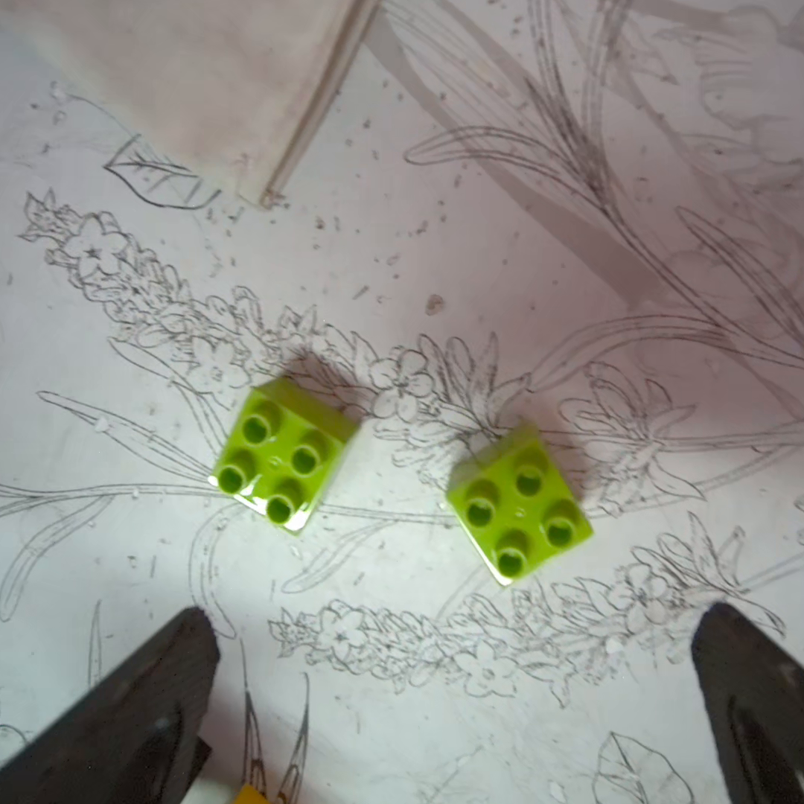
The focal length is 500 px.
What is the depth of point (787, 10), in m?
0.139
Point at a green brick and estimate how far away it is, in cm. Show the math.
Pixel: (508, 492)
Edge pixels: (468, 533), (562, 478)
Apparent size = sqrt((562 - 468)**2 + (533 - 478)**2) = 109 px
Real size ~ 3.0 cm
Distance = focal length * real size / apparent size = 500 * 3.0 / 109 = 13.8 cm
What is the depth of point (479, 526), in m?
0.141
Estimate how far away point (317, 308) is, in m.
0.160
